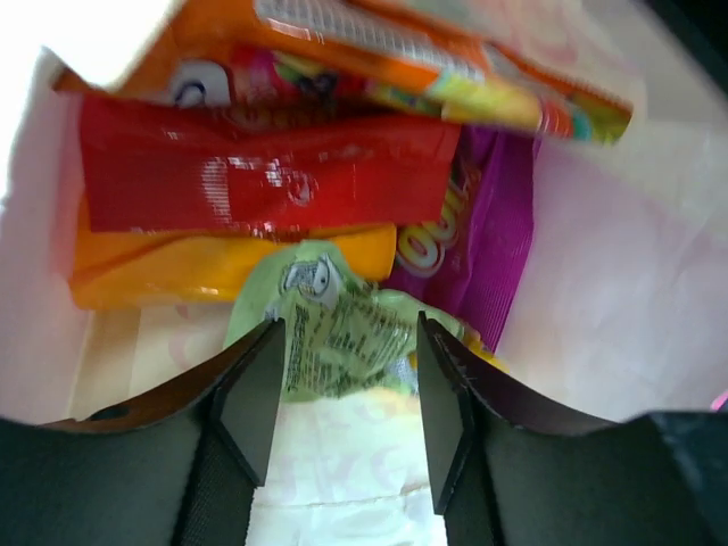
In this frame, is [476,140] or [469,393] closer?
[469,393]

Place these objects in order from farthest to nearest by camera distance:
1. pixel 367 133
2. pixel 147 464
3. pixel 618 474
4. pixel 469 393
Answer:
pixel 367 133, pixel 469 393, pixel 147 464, pixel 618 474

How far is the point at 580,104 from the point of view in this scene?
0.15 metres

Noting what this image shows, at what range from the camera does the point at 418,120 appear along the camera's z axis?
17.5cm

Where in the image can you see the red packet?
(262, 176)

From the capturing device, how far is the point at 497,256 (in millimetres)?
222

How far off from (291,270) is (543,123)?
4.01 inches

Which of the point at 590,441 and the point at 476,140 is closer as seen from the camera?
the point at 590,441

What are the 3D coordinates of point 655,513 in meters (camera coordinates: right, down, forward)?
(0.024, 0.020, 0.037)

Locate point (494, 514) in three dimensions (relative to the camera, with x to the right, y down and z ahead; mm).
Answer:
(21, 41, 75)

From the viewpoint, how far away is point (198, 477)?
0.08m

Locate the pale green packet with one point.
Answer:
(340, 330)

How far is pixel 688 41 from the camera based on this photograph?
0.235 ft

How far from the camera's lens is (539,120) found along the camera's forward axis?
0.14 metres

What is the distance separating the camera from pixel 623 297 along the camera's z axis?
0.17 m

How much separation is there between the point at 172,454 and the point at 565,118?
14.1cm

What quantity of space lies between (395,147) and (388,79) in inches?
2.29

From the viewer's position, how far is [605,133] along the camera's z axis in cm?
14.5

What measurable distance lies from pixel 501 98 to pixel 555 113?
0.068 ft
